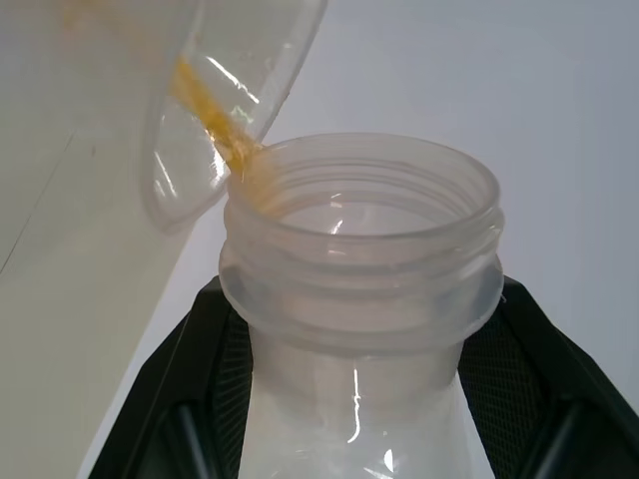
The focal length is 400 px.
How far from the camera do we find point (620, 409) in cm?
6.2

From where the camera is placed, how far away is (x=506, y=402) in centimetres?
6.9

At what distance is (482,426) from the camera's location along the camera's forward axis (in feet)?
0.25

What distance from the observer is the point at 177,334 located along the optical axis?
0.07 meters

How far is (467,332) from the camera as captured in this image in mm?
74

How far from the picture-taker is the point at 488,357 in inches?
2.89

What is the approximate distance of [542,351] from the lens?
65 mm

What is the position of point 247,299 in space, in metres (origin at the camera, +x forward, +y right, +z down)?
(0.073, -0.012, 0.011)

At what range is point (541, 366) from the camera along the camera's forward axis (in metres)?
0.06

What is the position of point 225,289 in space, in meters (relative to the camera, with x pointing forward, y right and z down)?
(0.075, -0.017, 0.010)

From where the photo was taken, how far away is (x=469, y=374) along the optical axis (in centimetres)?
7.9

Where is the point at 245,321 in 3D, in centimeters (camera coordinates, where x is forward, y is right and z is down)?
(7.3, -1.3, 1.5)
